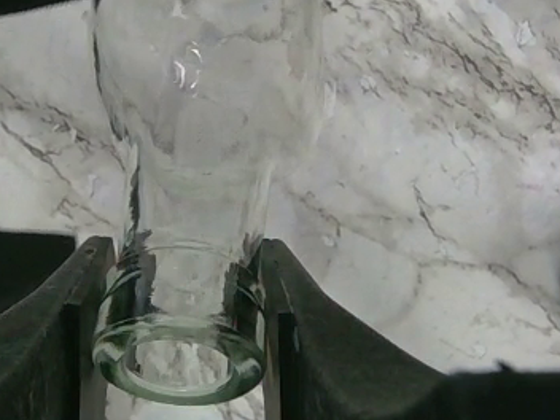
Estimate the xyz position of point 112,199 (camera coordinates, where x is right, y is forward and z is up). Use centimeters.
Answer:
(-8.3, 33.5, 0.5)

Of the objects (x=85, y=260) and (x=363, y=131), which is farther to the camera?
(x=363, y=131)

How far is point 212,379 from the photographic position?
0.126 m

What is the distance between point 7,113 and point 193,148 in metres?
0.234

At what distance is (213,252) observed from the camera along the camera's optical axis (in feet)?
0.428

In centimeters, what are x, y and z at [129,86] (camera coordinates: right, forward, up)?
(-3.1, 13.8, 2.5)

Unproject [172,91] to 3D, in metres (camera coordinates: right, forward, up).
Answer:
(-0.022, 0.137, 0.024)

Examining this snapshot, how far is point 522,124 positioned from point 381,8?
7.9 cm

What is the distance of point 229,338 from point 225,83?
0.051m

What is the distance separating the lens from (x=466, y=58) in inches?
12.02

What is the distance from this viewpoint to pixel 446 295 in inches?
12.74

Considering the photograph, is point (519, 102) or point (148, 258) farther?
point (519, 102)

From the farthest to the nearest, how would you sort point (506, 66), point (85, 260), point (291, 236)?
point (291, 236) → point (506, 66) → point (85, 260)

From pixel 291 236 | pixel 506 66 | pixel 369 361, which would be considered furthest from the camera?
pixel 291 236

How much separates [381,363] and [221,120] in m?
0.070

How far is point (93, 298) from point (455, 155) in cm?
22.9

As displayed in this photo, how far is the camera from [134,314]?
0.120m

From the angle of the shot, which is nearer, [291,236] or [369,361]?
[369,361]

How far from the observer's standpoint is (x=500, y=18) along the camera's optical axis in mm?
301

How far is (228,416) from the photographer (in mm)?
346

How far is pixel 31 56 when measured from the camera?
328 millimetres

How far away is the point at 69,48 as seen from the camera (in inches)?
12.80

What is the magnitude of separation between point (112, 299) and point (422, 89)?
0.722 ft
